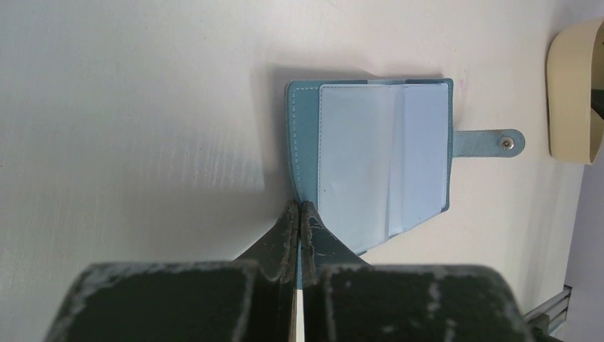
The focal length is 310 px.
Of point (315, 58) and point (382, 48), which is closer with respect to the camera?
point (315, 58)

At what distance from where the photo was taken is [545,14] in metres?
0.364

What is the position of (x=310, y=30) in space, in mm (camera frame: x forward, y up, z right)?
(150, 70, 3)

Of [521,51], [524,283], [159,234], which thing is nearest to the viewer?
[159,234]

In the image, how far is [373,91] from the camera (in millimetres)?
169

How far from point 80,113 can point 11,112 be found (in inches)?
0.63

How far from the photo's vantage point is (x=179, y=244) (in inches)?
4.78

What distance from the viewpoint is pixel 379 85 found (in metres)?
0.172

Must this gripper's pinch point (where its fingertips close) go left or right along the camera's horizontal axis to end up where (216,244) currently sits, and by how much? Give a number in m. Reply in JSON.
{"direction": "left", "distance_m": 0.036}

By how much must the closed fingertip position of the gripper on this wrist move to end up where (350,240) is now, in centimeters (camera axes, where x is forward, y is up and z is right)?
(2.8, -2.2, 2.8)

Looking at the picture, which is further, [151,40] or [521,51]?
[521,51]

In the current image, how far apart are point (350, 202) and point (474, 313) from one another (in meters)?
0.141

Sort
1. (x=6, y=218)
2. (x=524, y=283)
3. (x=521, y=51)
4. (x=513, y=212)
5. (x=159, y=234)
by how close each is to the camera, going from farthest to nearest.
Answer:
(x=524, y=283)
(x=513, y=212)
(x=521, y=51)
(x=159, y=234)
(x=6, y=218)

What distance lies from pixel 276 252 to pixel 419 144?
0.152 meters

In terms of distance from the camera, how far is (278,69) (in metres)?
0.141

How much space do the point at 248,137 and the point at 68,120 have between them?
2.50 inches

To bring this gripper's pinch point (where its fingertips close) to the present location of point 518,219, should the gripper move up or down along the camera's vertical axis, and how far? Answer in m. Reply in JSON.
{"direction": "down", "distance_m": 0.043}

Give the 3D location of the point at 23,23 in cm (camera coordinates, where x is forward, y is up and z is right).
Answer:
(8.7, 4.2, -8.0)

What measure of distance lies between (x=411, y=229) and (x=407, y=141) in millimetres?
72

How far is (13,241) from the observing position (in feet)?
0.295

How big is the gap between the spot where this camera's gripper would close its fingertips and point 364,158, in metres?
0.050

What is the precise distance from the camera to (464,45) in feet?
0.813

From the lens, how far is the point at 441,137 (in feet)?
0.726

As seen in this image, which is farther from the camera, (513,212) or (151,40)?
(513,212)

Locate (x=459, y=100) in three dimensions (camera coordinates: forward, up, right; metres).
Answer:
(0.254, 0.060, 0.130)

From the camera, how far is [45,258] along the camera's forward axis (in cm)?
9.5

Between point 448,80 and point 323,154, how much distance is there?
128 mm
